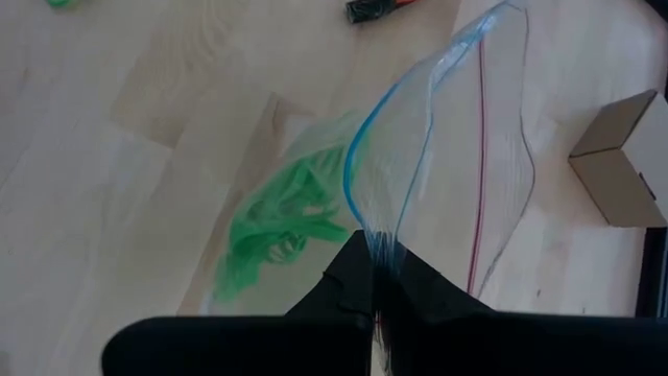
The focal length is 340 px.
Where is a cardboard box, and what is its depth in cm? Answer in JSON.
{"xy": [618, 160], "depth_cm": 33.1}
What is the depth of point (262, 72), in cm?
24.9
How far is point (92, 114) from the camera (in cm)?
20.6
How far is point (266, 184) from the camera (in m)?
0.24
